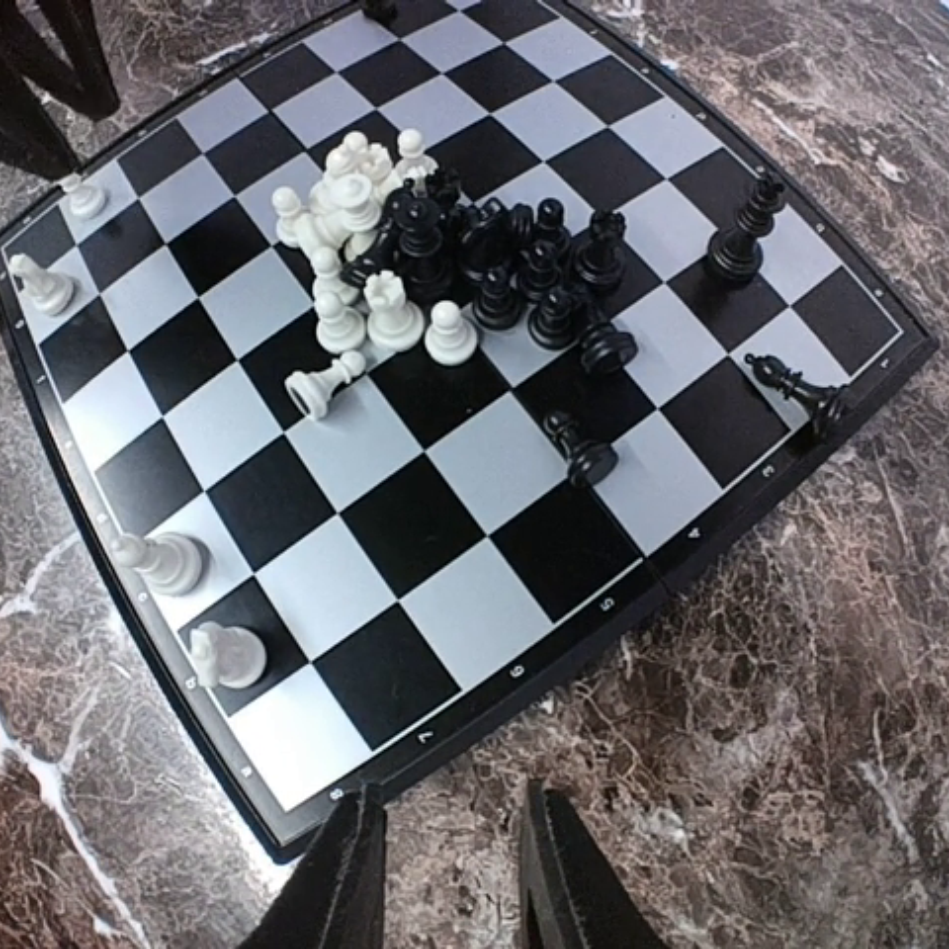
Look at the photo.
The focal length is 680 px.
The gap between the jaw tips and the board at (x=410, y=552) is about 0.11 m.
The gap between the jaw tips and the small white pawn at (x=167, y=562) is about 0.13 m.
